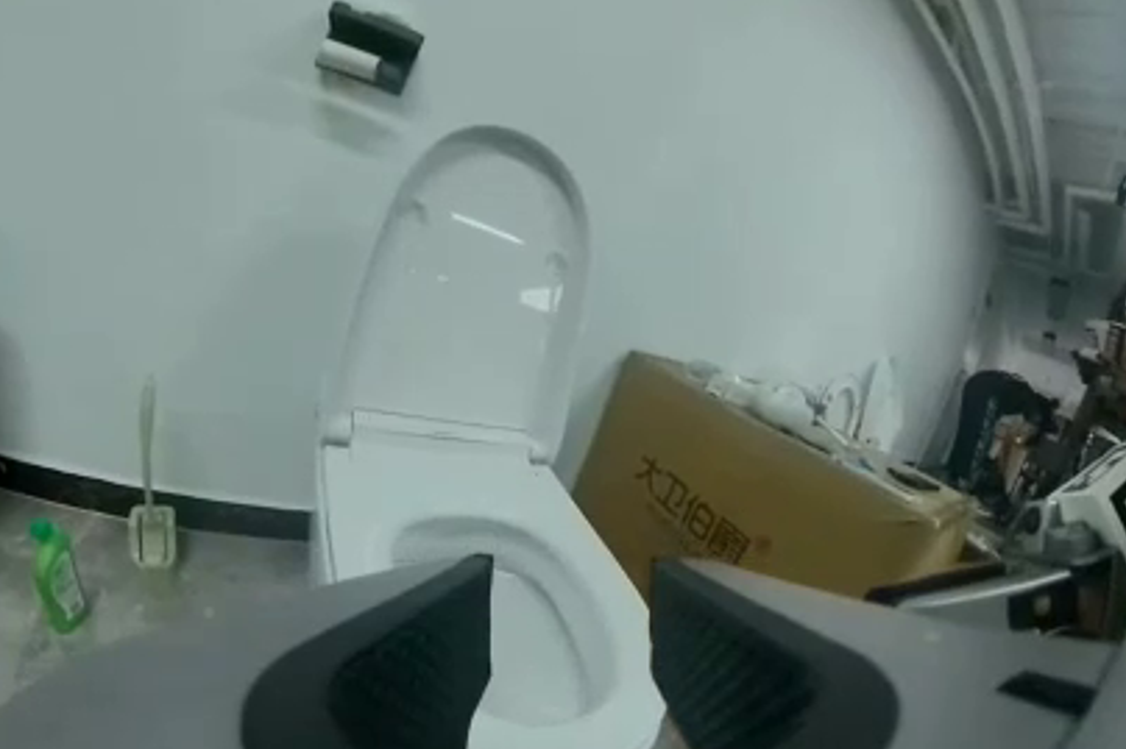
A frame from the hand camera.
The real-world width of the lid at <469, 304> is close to 0.36 m.
